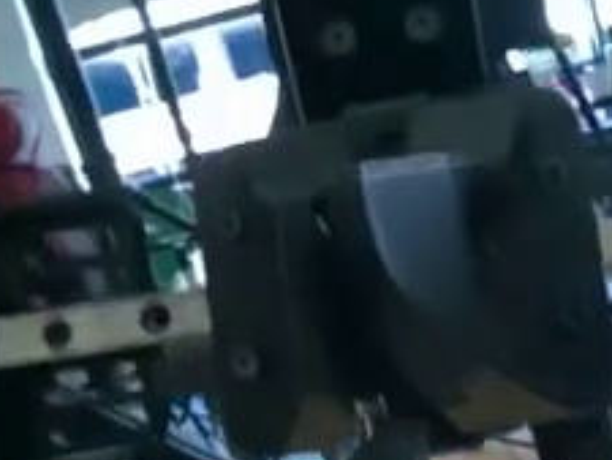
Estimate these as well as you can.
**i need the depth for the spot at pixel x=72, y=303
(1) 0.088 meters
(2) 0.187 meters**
2

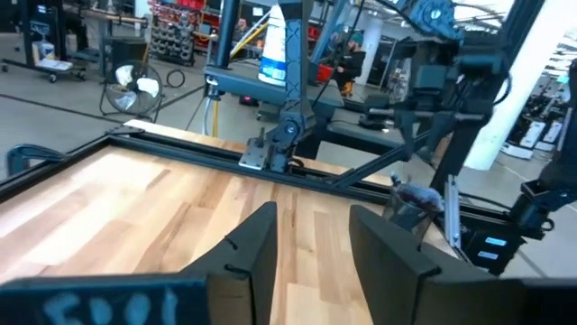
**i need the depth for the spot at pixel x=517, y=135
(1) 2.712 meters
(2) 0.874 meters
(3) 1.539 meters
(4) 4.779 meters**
4

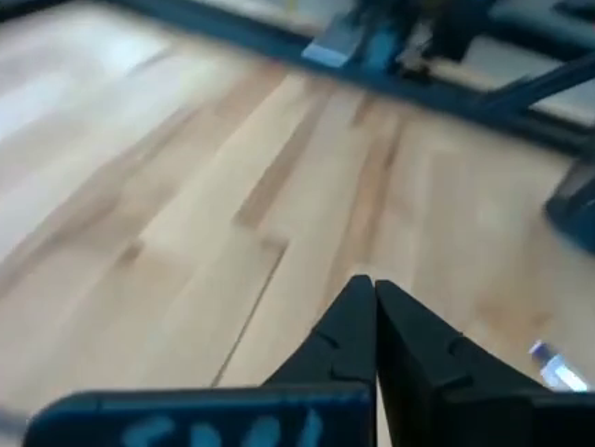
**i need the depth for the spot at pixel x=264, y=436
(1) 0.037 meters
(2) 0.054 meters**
1

